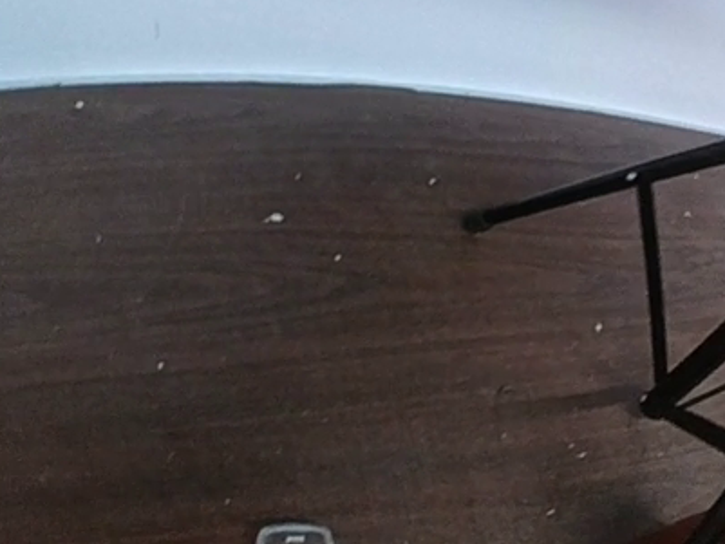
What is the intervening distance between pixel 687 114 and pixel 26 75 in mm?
768

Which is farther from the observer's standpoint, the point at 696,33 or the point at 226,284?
the point at 696,33

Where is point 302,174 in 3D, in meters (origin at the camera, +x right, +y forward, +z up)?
(-0.047, 0.473, 0.076)

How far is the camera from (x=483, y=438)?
356mm

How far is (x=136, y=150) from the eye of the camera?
0.456 m

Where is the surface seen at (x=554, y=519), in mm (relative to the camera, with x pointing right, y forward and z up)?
(111, 327, -147)

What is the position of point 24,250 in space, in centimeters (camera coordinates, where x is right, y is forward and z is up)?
(-23.2, 37.6, 1.8)

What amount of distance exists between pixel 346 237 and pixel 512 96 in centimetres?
30.0

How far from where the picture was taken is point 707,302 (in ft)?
1.585

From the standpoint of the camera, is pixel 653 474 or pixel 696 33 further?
pixel 696 33

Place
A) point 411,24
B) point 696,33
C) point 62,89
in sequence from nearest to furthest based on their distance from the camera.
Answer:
point 62,89 < point 411,24 < point 696,33

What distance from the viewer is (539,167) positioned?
0.548 m

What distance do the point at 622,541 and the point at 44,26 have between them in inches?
23.85

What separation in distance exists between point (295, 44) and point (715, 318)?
457 millimetres

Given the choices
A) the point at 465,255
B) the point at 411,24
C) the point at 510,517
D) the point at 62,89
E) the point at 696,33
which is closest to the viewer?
the point at 510,517

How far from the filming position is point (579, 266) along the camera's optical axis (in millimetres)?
474

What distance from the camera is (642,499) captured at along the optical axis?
0.345 m

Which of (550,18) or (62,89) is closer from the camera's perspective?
(62,89)

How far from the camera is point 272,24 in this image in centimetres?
52.7

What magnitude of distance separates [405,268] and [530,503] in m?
0.184

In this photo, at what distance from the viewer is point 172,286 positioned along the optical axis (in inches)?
15.07

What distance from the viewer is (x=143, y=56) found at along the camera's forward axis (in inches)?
20.50

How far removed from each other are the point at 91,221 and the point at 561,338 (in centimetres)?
34.5
